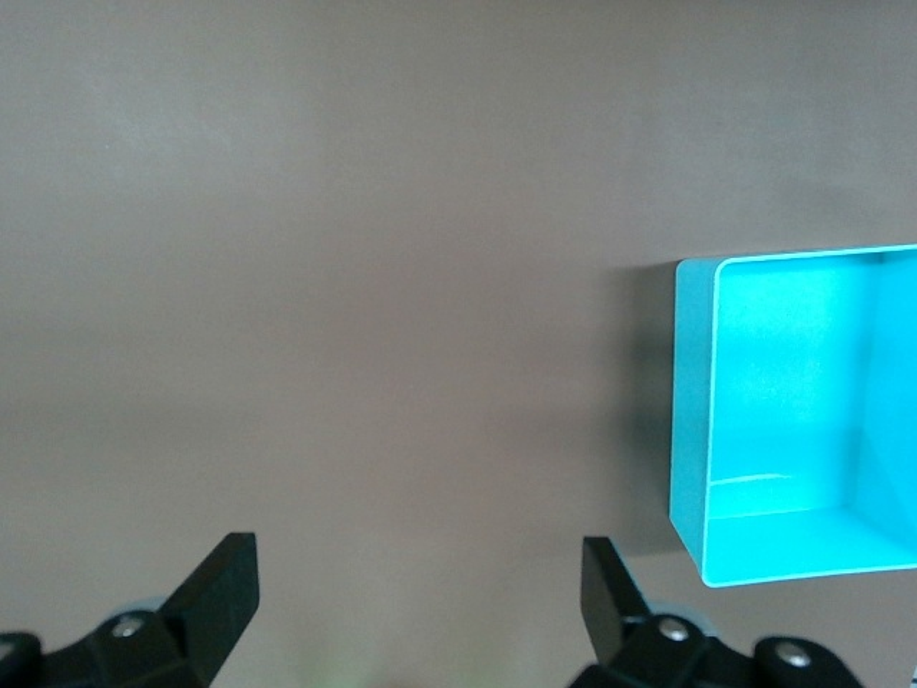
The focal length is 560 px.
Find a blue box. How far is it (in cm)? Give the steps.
Location: (794, 404)
Endpoints: (793, 254), (793, 578)
Apparent size = 578 − 254 = 324 px
True size ≈ 32.4 cm
Distance = focal length × true size / apparent size = 560 × 32.4 / 324 = 56.0 cm
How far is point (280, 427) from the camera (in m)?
0.585
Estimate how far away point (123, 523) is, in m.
0.601
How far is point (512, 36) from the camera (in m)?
0.506
